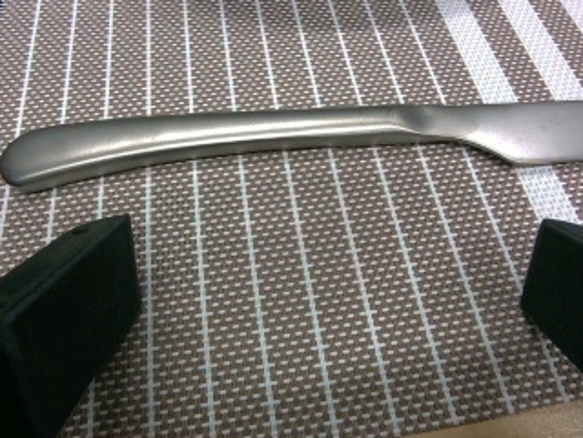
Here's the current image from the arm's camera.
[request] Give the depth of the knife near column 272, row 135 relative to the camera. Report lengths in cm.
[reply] about 11.1cm
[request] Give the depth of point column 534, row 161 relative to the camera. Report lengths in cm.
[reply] about 11.0cm
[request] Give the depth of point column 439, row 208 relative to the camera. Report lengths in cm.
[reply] about 10.7cm
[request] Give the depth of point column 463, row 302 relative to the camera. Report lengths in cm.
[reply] about 9.6cm
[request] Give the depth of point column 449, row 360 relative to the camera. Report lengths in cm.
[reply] about 9.0cm
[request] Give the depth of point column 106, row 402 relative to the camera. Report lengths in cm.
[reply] about 8.6cm
